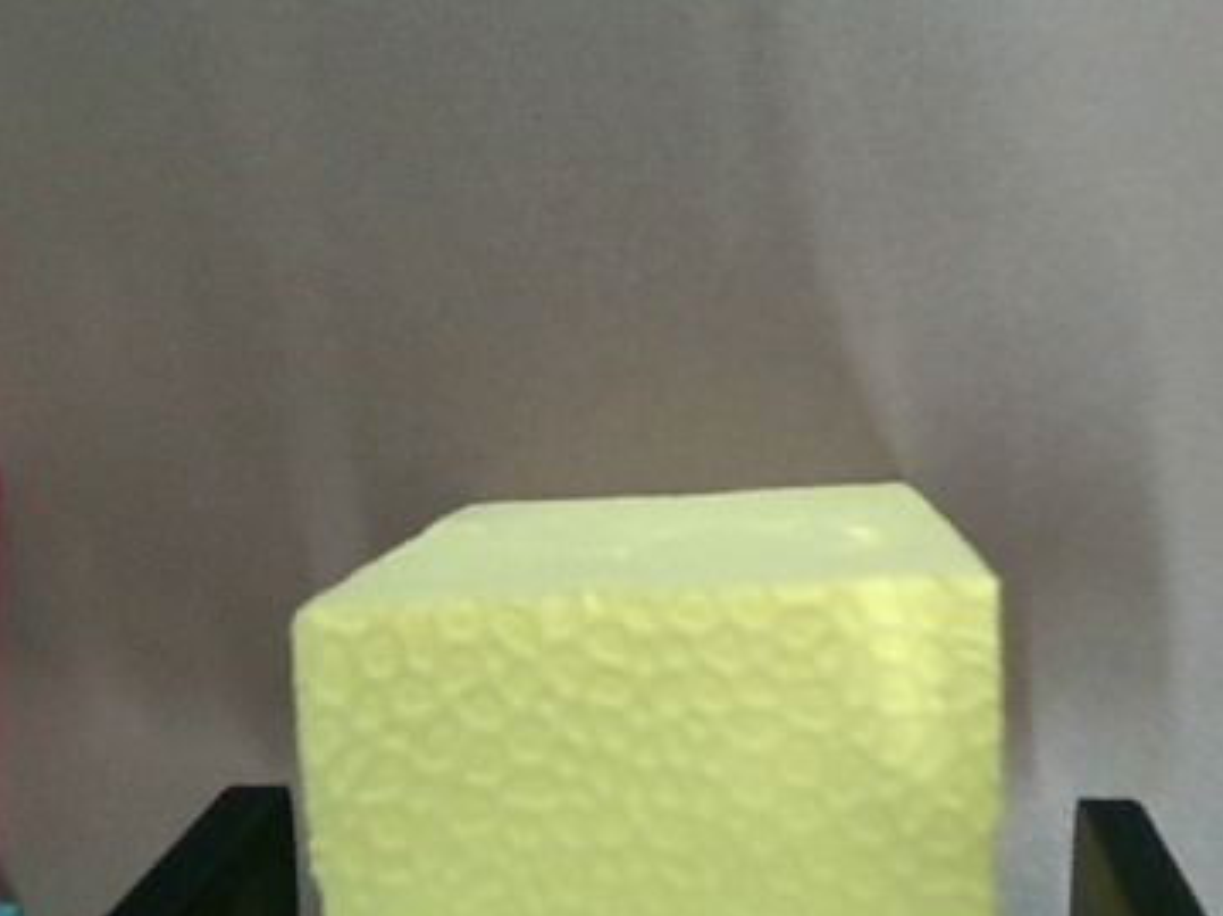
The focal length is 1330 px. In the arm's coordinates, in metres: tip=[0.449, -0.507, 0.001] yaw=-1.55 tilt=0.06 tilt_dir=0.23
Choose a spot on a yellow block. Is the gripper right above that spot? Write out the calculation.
Yellow block: pixel (652, 829)
Spot straight below the gripper: (687, 864)
Offset right in the image ≈ 0.002 m
Offset up in the image ≈ 0.027 m
Image right, in the arm's axes = (cos(yaw), sin(yaw)) = (cos(-1.55), sin(-1.55)) = (0.021, -1.000)
Image up, in the arm's axes = (-sin(yaw), cos(yaw)) = (1.000, 0.021)
Move = offset right · image right + offset up · image up = 0.002 · (0.021, -1.000) + 0.027 · (1.000, 0.021) = (0.027, -0.001) m
New position = tip + move = (0.449, -0.507) + (0.027, -0.001) = (0.476, -0.508) m
Distance to move = √(0.027² + (-0.001)²) = 0.027 m
Lined up (within 0.02 m)? 0.027 ≥ 0.02, so no
